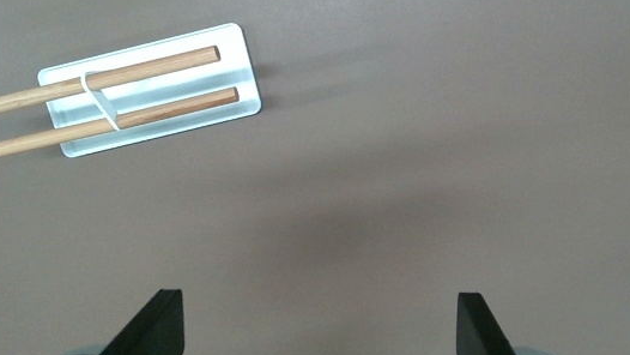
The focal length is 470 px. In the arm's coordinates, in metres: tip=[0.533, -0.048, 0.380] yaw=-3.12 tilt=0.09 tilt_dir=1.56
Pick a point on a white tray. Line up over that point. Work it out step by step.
White tray: pixel (234, 71)
Going straight down, the gripper lands at: (343, 118)
Gap right in the picture: about -0.123 m
Gap up in the picture: about 0.059 m
Picture right, in the arm's axes = (cos(yaw), sin(yaw)) = (cos(-3.12), sin(-3.12)) = (-1.000, -0.022)
Picture up, in the arm's axes = (-sin(yaw), cos(yaw)) = (0.022, -1.000)
Move = gap right * picture right + gap up * picture up = -0.123 * (-1.000, -0.022) + 0.059 * (0.022, -1.000) = (0.124, -0.056) m
New position = tip + move = (0.533, -0.048) + (0.124, -0.056) = (0.657, -0.104) m
Length of the move = sqrt(0.124^2 + (-0.056)^2) = 0.136 m
Lined up before the move (within 0.02 m)? 0.136 >= 0.02, so no
